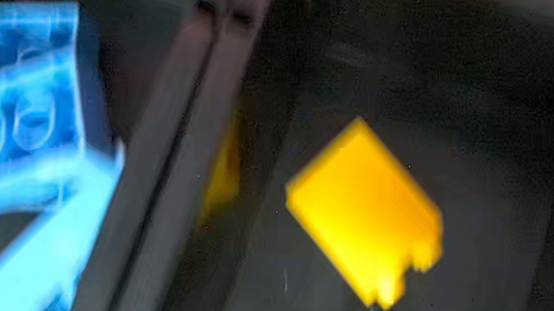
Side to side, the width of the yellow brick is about 0.043 m.
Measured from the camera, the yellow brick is 0.168 m away.
